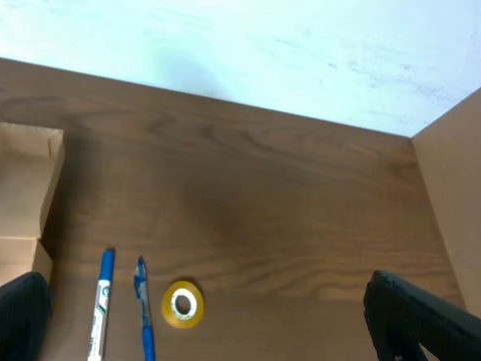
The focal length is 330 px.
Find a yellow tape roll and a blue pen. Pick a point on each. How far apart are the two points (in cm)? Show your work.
Yellow tape roll: pixel (183, 320), depth ~ 41.4 cm
Blue pen: pixel (141, 272), depth ~ 44.1 cm
Offset in the image plane ~ 8.0 cm
Depth offset = 44.1 - 41.4 = 2.7 cm
Total distance = sqrt(offset in the image plane**2 + depth offset**2) = sqrt(8.0**2 + 2.7**2) = 8.4 cm
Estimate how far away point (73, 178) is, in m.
0.484
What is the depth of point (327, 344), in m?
0.458
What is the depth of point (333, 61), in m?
0.540
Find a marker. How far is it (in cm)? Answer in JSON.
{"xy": [101, 307], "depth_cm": 40.1}
